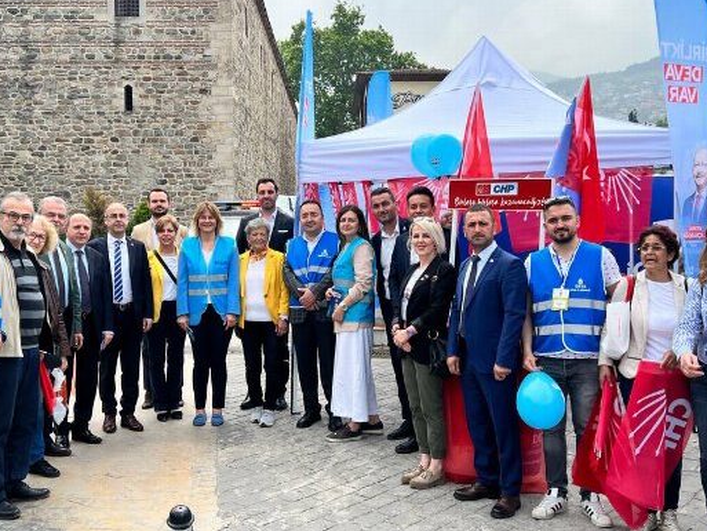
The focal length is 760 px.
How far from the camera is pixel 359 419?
6168 millimetres

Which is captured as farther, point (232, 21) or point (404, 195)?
point (232, 21)

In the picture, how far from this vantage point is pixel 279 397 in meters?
7.28

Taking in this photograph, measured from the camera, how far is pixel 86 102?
838 inches

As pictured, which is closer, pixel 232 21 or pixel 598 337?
pixel 598 337

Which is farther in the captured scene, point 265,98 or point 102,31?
point 265,98

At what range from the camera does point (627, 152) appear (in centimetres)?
677

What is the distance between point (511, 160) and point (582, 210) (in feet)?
5.44

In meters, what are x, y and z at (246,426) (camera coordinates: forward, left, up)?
(6.70, 0.95, -1.43)

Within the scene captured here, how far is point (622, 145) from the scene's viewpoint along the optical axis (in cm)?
678

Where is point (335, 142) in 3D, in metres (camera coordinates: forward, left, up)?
(7.48, 0.18, 1.21)

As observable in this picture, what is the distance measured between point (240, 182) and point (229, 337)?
1640cm

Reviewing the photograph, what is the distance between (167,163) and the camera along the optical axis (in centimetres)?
2128

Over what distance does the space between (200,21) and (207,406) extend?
15799 mm

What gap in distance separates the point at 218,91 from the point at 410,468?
17.3 metres

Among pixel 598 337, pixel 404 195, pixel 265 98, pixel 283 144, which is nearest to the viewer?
pixel 598 337

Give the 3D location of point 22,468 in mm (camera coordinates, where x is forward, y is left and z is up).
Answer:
(4927, 2155, -1320)

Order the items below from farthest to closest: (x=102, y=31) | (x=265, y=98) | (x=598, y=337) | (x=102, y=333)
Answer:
1. (x=265, y=98)
2. (x=102, y=31)
3. (x=102, y=333)
4. (x=598, y=337)

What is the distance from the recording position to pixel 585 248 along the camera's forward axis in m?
4.47

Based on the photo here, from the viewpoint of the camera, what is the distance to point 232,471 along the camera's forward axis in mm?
5523

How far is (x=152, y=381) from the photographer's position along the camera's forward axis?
6.93m

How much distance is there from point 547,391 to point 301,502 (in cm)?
174

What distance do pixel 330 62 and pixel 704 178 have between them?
4372 cm
